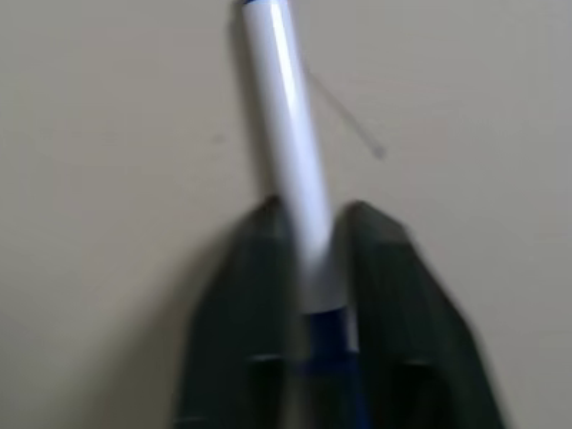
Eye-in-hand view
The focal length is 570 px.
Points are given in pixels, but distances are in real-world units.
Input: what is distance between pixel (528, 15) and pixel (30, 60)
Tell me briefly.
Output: Roughly 11.5 cm in a straight line.
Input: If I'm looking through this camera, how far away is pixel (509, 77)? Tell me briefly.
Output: 13.2 cm.
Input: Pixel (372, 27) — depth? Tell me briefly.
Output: It's roughly 12.9 cm from the lens.
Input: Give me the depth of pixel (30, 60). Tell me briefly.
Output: Depth: 12.5 cm.
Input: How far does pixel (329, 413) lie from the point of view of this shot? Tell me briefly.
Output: The camera is 12.0 cm from pixel (329, 413).
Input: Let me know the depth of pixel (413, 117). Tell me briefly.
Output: Maybe 13.1 cm.
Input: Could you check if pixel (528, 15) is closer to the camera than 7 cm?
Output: No
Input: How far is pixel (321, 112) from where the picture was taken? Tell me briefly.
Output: It's roughly 13.0 cm from the lens.
